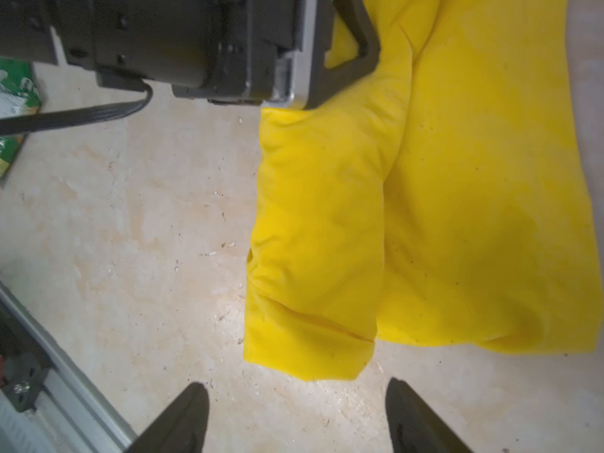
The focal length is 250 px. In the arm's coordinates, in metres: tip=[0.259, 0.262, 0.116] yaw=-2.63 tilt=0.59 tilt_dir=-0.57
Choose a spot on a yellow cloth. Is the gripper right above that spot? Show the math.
Yellow cloth: at (317, 219)
Where the gripper would land: (330, 347)
Gap right in the picture ~ -0.007 m
Gap up in the picture ~ 0.061 m
Picture right, in the arm's axes = (cos(yaw), sin(yaw)) = (cos(-2.63), sin(-2.63)) = (-0.872, -0.490)
Picture up, in the arm's axes = (-sin(yaw), cos(yaw)) = (0.490, -0.872)
Move = gap right * picture right + gap up * picture up = -0.007 * (-0.872, -0.490) + 0.061 * (0.490, -0.872) = (0.036, -0.050) m
Goal = tip + move = (0.259, 0.262) + (0.036, -0.050) = (0.295, 0.212) m
Length of the move = sqrt(0.036**2 + (-0.050)**2) = 0.062 m
Lined up (within 0.02 m)? 0.062 >= 0.02, so no
